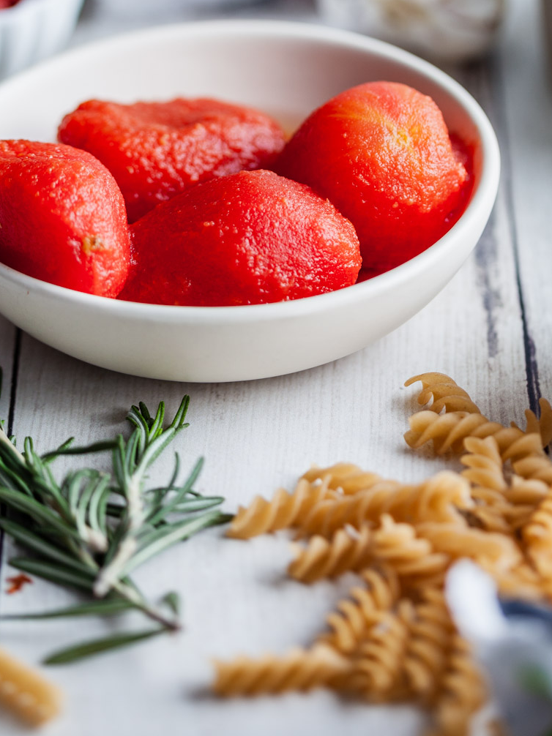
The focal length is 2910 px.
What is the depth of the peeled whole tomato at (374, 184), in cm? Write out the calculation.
Edge pixels: (320, 106), (439, 239)
Physical span ≈ 4.7 cm
Span in the image = √((439 − 320)² + (239 − 106)²) = 178 px
Distance from the camera = focal length × physical span / span in the image = 2910 × 4.7 / 178 = 76.8 cm
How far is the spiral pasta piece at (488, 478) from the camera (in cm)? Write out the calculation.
Edge pixels: (474, 436), (497, 531)
Physical span ≈ 2.4 cm
Span in the image = √((497 − 474)² + (531 − 436)²) = 98 px
Distance from the camera = focal length × physical span / span in the image = 2910 × 2.4 / 98 = 71.3 cm
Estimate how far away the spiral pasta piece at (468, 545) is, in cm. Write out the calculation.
Edge pixels: (419, 523), (519, 563)
Physical span ≈ 2.6 cm
Span in the image = √((519 − 419)² + (563 − 523)²) = 108 px
Distance from the camera = focal length × physical span / span in the image = 2910 × 2.6 / 108 = 70.1 cm
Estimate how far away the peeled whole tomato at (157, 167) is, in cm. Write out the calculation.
Edge pixels: (58, 130), (284, 143)
Physical span ≈ 6.1 cm
Span in the image = √((284 − 58)² + (143 − 130)²) = 226 px
Distance from the camera = focal length × physical span / span in the image = 2910 × 6.1 / 226 = 78.5 cm
